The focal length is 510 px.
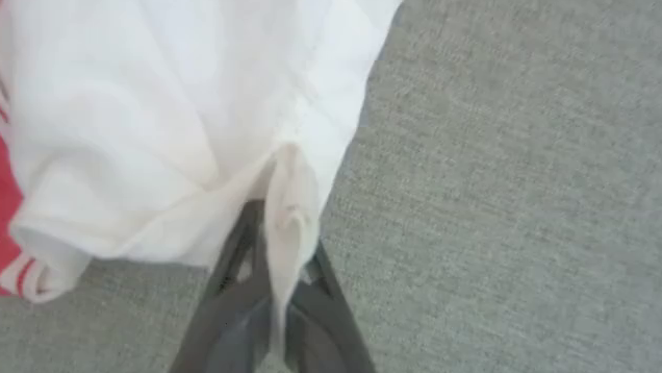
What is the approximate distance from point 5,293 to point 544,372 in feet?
0.463

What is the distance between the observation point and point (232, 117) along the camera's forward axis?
0.113m

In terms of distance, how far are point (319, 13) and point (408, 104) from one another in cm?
3.5

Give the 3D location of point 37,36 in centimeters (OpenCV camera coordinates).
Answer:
(-6.0, -3.1, 9.6)

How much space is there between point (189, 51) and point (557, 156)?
100mm

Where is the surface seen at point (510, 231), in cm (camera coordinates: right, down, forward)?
(4.6, 1.2, 14.3)

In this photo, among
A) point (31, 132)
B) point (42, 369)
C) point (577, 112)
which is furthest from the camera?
point (577, 112)

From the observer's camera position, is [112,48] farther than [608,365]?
No

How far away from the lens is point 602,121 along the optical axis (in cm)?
15.0

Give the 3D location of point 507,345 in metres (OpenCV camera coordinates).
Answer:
(0.045, 0.041, 0.144)

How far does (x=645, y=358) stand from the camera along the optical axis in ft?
0.519

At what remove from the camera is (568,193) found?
148mm

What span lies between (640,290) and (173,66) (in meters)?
0.141

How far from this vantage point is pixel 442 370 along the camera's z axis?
140mm

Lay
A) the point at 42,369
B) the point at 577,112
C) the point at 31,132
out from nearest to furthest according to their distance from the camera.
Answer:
the point at 31,132 → the point at 42,369 → the point at 577,112

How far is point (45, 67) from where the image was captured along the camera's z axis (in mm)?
95

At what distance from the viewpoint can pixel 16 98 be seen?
0.095m

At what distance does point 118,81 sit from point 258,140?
1.28 inches

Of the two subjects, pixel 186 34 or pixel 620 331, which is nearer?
pixel 186 34

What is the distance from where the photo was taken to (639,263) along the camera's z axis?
15.6cm

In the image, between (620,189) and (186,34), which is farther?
(620,189)

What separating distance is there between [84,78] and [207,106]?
0.027 meters

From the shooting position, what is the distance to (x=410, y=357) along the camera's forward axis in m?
0.138
